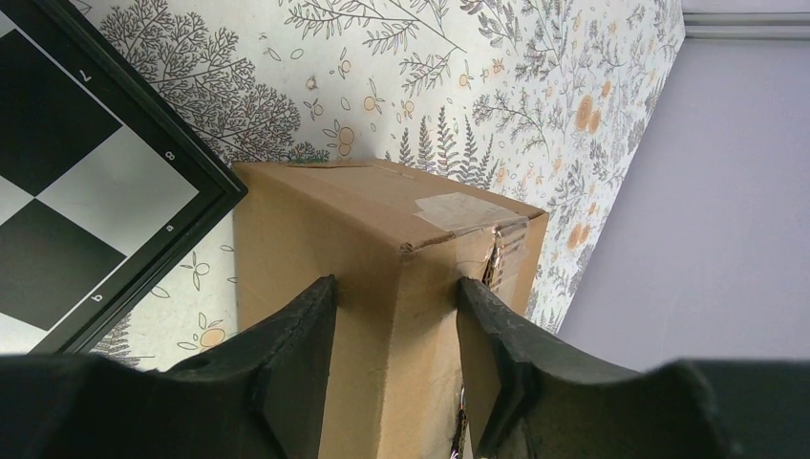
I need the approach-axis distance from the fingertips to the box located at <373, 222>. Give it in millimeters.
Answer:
8
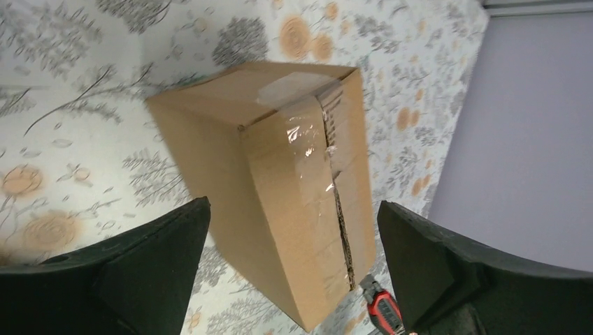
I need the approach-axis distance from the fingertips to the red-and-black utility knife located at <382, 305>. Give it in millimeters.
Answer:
6
